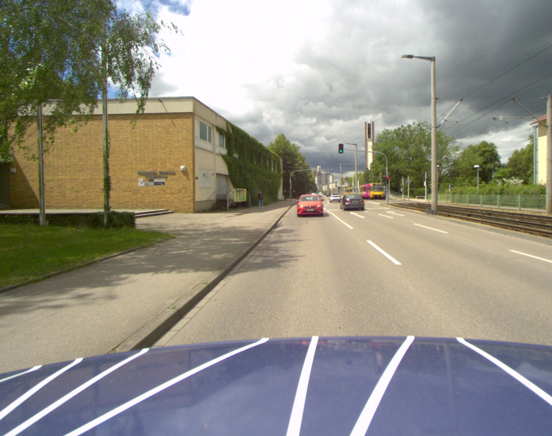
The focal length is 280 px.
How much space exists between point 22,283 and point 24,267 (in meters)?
1.13

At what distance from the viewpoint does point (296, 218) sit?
17.9m

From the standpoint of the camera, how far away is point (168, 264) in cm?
697

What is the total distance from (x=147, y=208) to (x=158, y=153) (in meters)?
3.96

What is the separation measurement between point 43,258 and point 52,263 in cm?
73

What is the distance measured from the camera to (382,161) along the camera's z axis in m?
65.7

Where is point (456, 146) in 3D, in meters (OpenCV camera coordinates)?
(41.06, -16.22, 58.00)

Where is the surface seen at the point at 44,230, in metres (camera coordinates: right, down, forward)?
(-8.17, 0.39, 11.58)

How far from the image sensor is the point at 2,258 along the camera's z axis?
7.32 m

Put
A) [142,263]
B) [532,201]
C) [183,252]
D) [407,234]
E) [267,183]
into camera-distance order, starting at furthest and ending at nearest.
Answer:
1. [267,183]
2. [532,201]
3. [407,234]
4. [183,252]
5. [142,263]

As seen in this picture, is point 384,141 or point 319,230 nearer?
point 319,230

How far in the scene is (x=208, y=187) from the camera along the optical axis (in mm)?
23252

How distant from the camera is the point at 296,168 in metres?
57.5

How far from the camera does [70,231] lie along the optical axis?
11743 millimetres

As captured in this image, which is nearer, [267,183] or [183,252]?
[183,252]

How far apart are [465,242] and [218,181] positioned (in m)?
21.5

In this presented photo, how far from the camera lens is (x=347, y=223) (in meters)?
14.1

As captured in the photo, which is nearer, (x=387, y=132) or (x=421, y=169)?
(x=421, y=169)

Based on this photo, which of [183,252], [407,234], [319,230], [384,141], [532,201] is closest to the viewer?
[183,252]

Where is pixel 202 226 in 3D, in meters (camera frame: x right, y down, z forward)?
(-3.42, 0.36, 14.34)

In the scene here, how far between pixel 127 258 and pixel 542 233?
45.9 ft

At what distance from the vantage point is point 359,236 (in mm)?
10020

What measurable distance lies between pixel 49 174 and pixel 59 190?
4.80 ft
